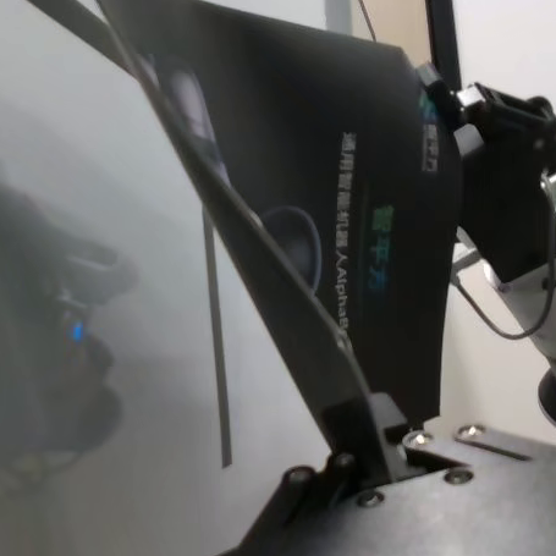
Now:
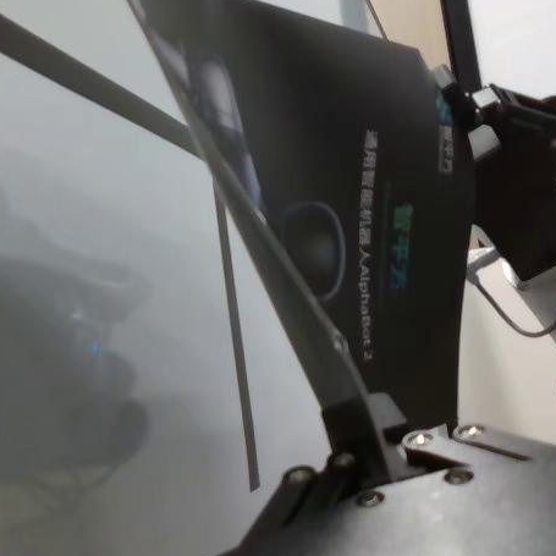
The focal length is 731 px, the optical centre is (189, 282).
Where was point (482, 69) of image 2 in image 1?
[462, 66]
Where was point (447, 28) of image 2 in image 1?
[430, 23]
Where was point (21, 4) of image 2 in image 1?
out of view
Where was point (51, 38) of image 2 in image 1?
out of view
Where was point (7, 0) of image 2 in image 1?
out of view
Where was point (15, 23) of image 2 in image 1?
out of view
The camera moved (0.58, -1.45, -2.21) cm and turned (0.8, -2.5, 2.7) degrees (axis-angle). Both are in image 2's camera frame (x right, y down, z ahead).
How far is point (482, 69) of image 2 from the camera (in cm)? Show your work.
In image 1: (462, 66)
Lens distortion: small
Without the rotation = (462, 66) rotated by (-0.8, 2.5, -2.7) degrees = (487, 60)
Shift in y = 60 - 69 = -9 px, too small to triangulate
Depth ≈ 180.7 cm
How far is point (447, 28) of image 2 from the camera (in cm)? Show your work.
In image 1: (430, 23)
Lens distortion: small
Without the rotation = (430, 23) rotated by (-0.8, 2.5, -2.7) degrees = (452, 19)
Shift in y = 19 - 28 = -9 px, too small to triangulate
Depth ≈ 185.7 cm
